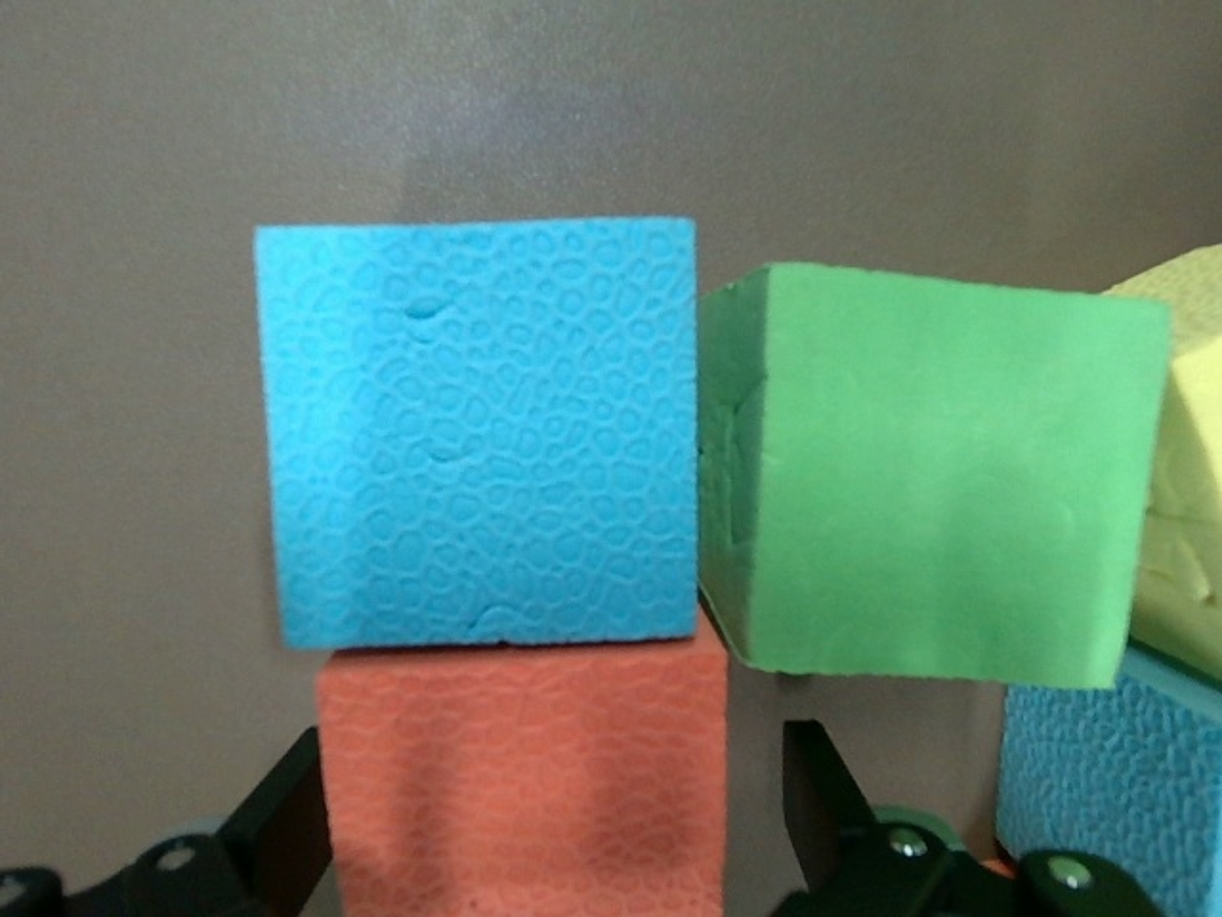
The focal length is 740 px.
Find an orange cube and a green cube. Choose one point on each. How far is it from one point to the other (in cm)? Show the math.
Orange cube: pixel (526, 782), depth ~ 10.6 cm
Green cube: pixel (917, 478), depth ~ 10.8 cm
Gap in the image plane ~ 7.2 cm
Depth gap = 10.8 - 10.6 = 0.2 cm
Straight-line distance = sqrt(gap in the image plane**2 + depth gap**2) = sqrt(7.2**2 + 0.2**2) = 7.2 cm
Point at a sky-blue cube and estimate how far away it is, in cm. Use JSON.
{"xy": [476, 432], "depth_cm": 10.2}
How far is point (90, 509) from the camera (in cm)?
16.1
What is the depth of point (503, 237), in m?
0.099
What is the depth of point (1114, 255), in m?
0.168
